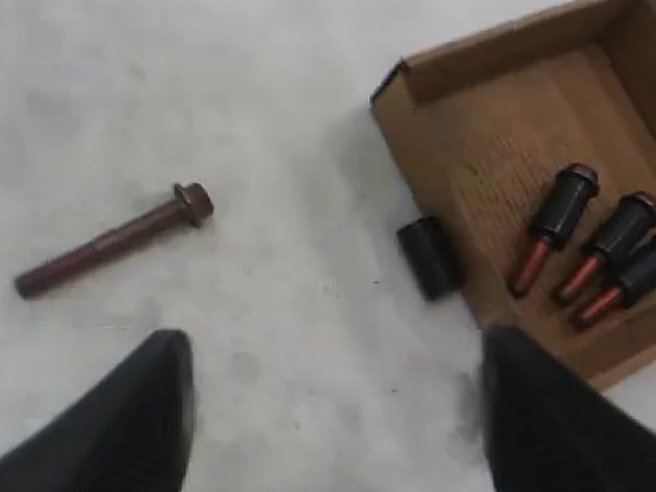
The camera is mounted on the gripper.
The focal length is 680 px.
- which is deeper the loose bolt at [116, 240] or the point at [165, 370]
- The loose bolt at [116, 240].
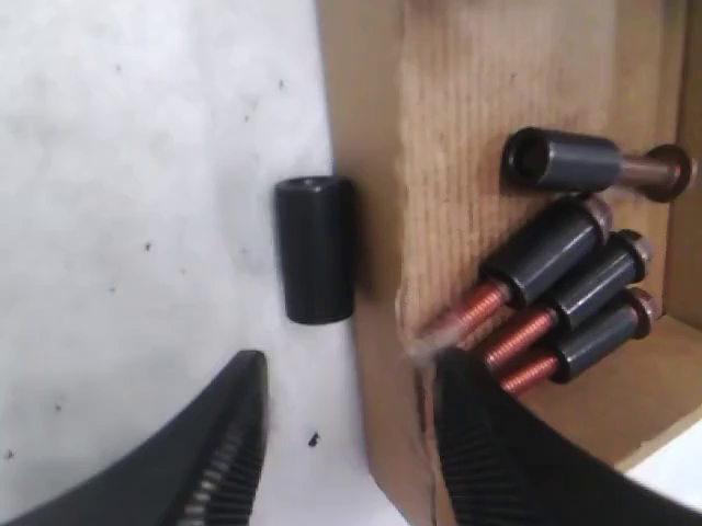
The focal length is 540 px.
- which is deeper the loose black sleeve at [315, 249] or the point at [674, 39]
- The point at [674, 39].
